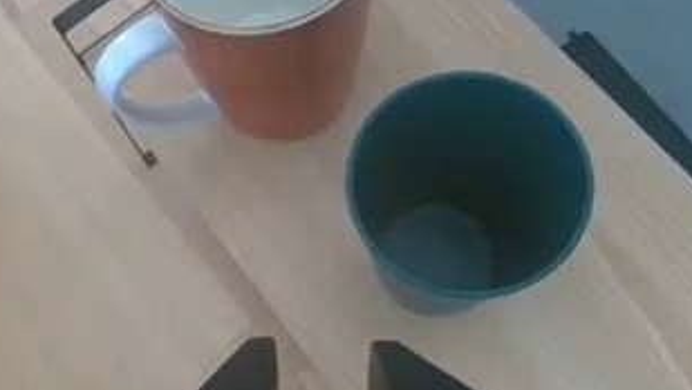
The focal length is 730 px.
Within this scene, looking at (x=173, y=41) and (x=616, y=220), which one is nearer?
(x=173, y=41)

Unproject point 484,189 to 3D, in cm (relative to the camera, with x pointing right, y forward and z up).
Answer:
(6.2, 34.6, 0.2)

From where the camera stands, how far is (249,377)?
0.294 feet

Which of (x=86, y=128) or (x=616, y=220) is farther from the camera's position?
(x=86, y=128)

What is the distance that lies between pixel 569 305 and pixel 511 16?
0.162 metres

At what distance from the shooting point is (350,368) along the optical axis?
1.141ft

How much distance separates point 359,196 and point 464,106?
0.164ft

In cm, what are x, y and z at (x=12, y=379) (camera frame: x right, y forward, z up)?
(-23.8, 48.5, -13.1)

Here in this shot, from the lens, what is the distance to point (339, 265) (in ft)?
1.204

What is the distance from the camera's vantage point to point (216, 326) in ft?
1.643

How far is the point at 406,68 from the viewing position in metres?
0.408

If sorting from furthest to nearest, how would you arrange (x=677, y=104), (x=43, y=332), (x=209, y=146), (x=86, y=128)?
(x=677, y=104), (x=86, y=128), (x=43, y=332), (x=209, y=146)

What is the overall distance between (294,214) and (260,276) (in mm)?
38

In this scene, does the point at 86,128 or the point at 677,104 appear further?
the point at 677,104

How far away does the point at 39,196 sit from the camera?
0.538 metres

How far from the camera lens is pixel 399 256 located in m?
0.366

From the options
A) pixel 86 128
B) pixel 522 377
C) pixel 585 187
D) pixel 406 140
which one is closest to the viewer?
pixel 585 187

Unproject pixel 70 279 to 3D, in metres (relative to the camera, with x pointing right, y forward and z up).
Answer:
(-0.203, 0.513, -0.061)

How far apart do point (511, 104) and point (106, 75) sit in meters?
0.163

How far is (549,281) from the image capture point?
359 mm

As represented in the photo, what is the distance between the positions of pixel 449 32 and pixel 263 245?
0.511ft

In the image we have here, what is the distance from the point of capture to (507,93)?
10.39 inches

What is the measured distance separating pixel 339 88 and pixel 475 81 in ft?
0.380
